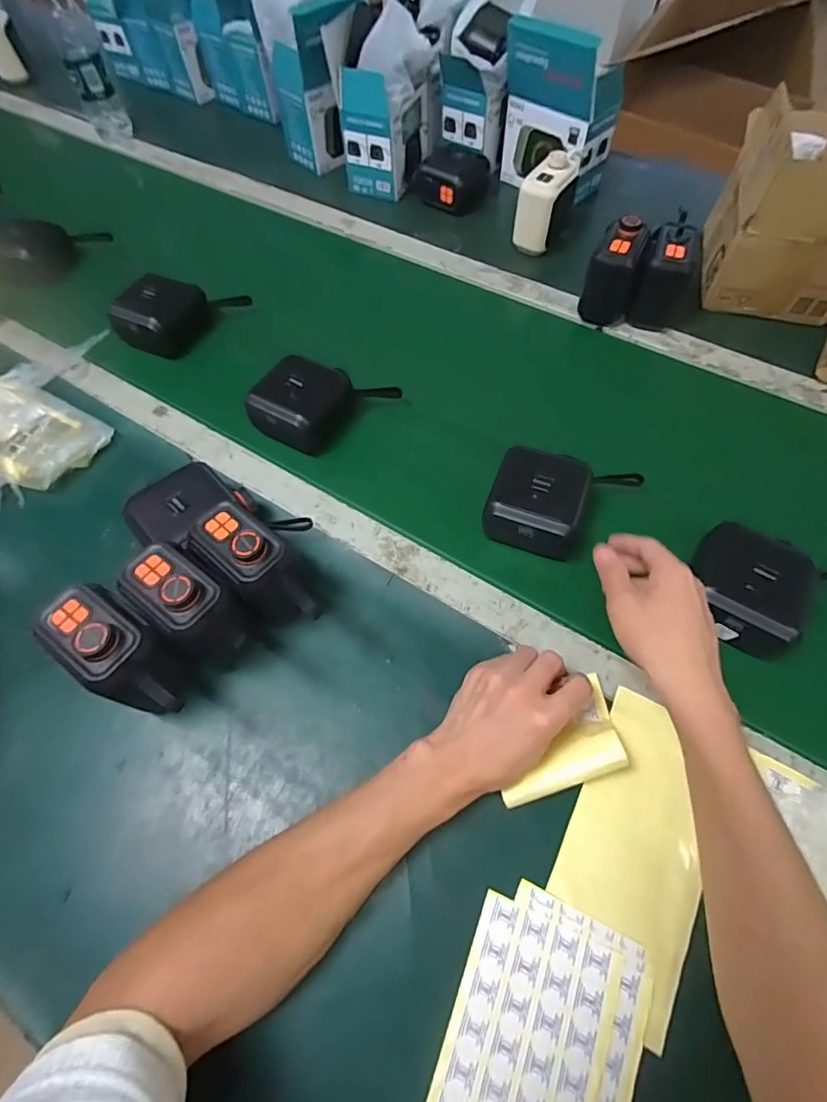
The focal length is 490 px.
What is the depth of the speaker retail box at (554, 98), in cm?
72.4
